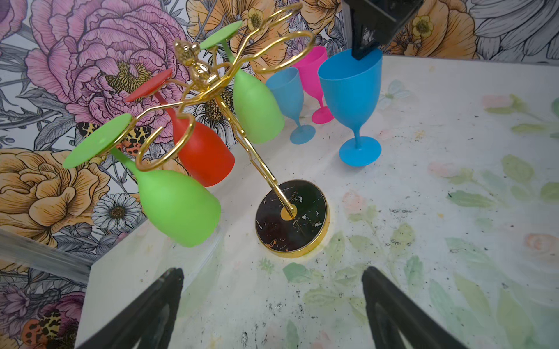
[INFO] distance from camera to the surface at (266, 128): 35.3 centimeters
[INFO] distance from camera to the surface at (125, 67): 48.5 centimeters
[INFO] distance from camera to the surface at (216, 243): 45.3 centimeters
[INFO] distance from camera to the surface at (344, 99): 28.0 centimeters
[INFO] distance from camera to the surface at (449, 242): 28.0 centimeters
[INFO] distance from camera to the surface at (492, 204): 28.6 centimeters
